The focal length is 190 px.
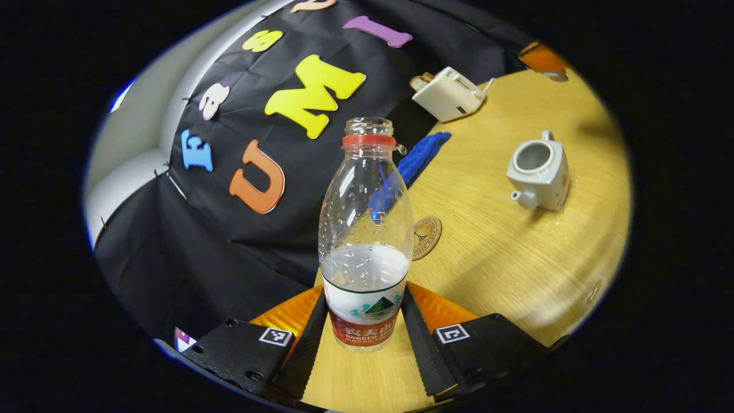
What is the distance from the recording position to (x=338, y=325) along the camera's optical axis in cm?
11.2

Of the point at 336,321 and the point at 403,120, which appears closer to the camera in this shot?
the point at 336,321

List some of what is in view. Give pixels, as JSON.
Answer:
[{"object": "water bottle", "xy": [366, 241]}, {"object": "open teapot", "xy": [539, 170]}]

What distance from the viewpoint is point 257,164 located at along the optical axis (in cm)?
64.6

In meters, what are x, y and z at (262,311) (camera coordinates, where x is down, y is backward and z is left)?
(0.504, -0.606, 0.459)

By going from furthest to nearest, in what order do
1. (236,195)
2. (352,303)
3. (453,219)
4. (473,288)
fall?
(236,195) → (453,219) → (473,288) → (352,303)

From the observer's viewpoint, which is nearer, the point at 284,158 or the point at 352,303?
the point at 352,303

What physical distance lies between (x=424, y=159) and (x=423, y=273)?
1.180ft

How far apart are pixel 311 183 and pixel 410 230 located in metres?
0.63

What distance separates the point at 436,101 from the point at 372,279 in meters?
0.53

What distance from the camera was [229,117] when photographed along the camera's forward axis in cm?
55.6

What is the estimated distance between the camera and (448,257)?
230 mm

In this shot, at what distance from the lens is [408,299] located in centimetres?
11.4

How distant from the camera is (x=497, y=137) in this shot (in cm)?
26.1

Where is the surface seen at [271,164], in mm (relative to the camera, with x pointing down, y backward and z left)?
(-212, -648, 378)

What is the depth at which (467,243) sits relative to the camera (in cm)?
21.5

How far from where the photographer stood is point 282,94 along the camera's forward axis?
535 mm

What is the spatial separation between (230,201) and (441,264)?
894mm
